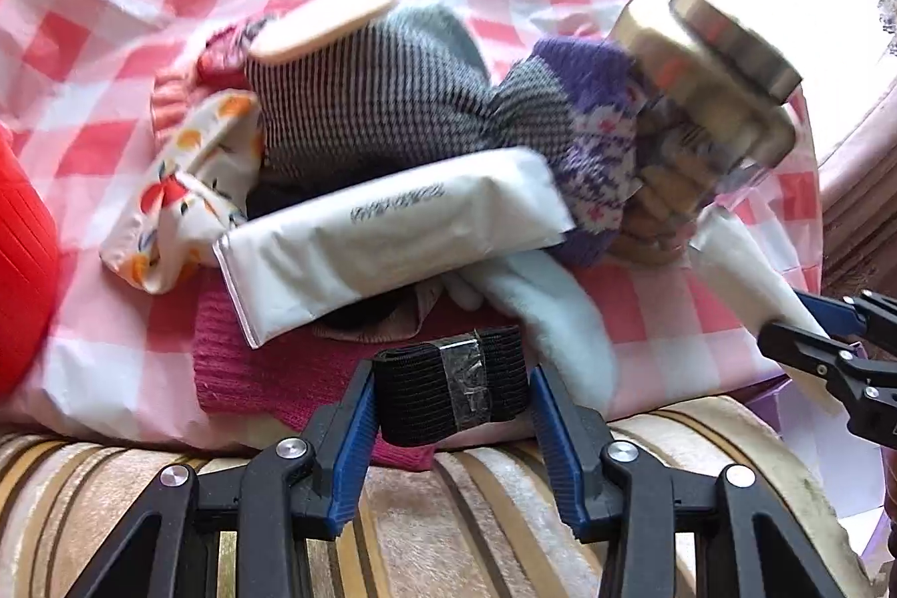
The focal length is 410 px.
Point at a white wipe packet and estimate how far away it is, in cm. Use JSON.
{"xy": [322, 254], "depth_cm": 12.7}
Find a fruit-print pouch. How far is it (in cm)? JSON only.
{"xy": [189, 200], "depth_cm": 14.4}
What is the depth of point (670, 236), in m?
0.252
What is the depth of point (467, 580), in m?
0.086
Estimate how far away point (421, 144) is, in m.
0.180
